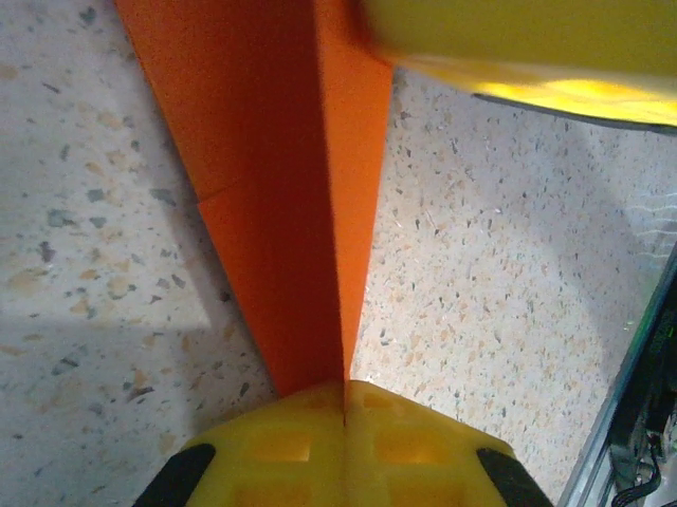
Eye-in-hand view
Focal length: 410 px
(1) How far do the fingertips need to slide left or right to match up with the folded orange paper @ x=276, y=211?
Solution: left: 1.3 centimetres
(2) Where does the folded orange paper @ x=276, y=211 lie vertically with respect to the gripper's line of approach, according to the wrist camera?
Solution: up: 4.5 centimetres
